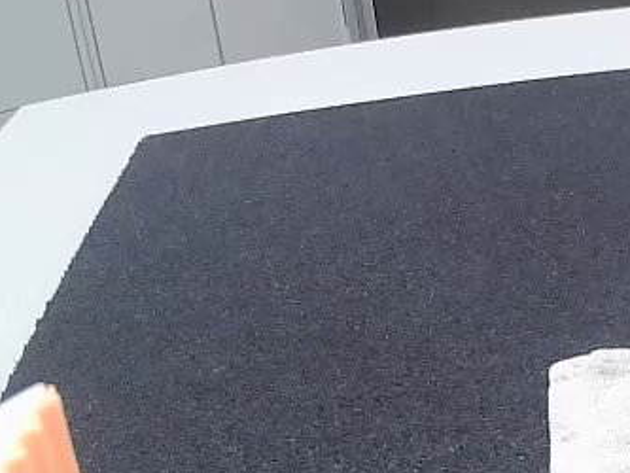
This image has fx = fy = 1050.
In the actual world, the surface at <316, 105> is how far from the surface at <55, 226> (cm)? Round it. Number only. 26
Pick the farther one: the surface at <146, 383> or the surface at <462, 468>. surface at <146, 383>
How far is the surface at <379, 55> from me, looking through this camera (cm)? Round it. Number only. 102
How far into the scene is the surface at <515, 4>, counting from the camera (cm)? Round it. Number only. 143
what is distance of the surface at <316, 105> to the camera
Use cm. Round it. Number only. 91
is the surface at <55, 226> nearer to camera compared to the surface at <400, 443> No
